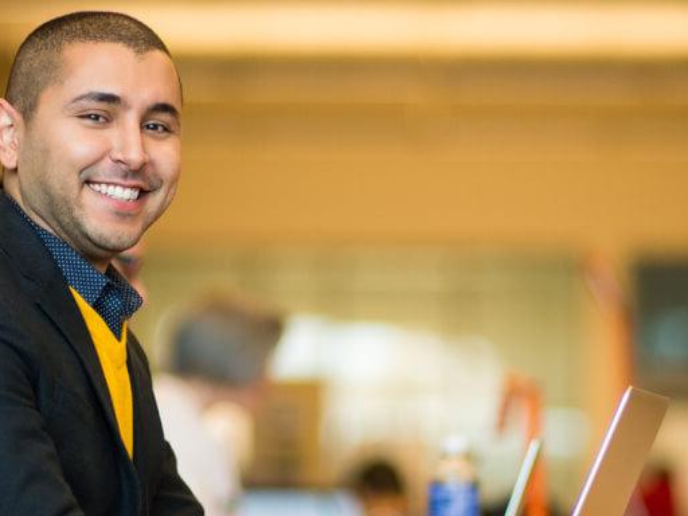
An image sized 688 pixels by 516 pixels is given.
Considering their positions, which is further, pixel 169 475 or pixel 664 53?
pixel 664 53

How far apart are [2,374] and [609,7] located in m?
10.7

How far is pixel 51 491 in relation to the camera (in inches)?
61.5

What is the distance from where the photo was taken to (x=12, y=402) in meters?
1.58

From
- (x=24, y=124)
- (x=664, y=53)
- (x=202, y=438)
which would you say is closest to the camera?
(x=24, y=124)

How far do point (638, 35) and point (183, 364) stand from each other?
9255mm

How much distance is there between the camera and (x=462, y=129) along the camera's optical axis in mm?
14701

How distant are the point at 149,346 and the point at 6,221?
1339cm

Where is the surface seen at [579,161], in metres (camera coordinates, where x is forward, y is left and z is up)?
(14.58, -1.87, 0.76)

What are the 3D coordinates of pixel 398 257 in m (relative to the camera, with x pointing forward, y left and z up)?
(14.94, -0.44, 0.01)

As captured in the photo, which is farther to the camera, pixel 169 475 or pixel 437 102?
pixel 437 102

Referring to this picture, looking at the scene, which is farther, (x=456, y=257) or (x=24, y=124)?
(x=456, y=257)

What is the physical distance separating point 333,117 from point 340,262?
3.85ft

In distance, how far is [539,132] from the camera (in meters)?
14.8

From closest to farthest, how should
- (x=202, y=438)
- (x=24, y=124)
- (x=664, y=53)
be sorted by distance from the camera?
(x=24, y=124) < (x=202, y=438) < (x=664, y=53)

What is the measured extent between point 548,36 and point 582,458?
3699mm

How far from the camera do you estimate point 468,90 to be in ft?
46.6

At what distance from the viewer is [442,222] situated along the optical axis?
14.7 metres

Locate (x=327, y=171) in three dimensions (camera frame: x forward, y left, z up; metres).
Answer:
(14.62, 0.13, 0.69)

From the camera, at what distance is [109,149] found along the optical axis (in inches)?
72.7

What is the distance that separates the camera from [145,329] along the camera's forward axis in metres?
15.1

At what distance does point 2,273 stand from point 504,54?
1174 cm

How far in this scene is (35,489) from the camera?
1.55 m
